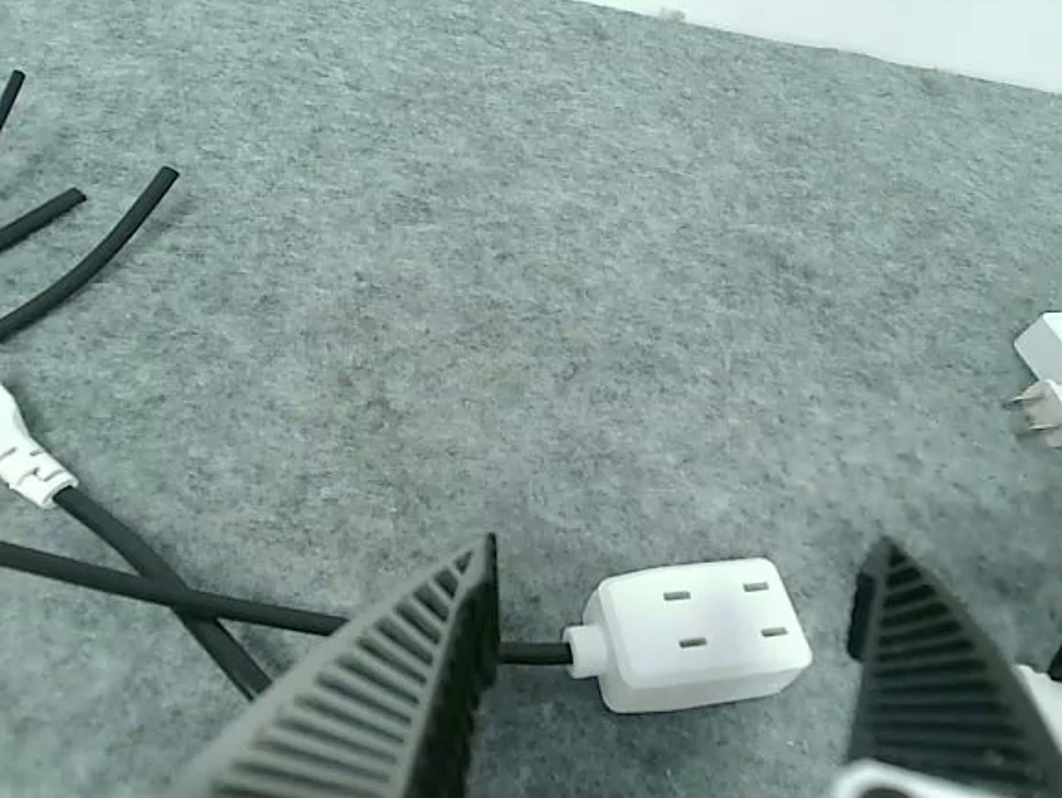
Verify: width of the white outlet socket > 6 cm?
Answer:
no
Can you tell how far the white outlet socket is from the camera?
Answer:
roughly 19.1 cm
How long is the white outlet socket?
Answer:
roughly 5.5 cm
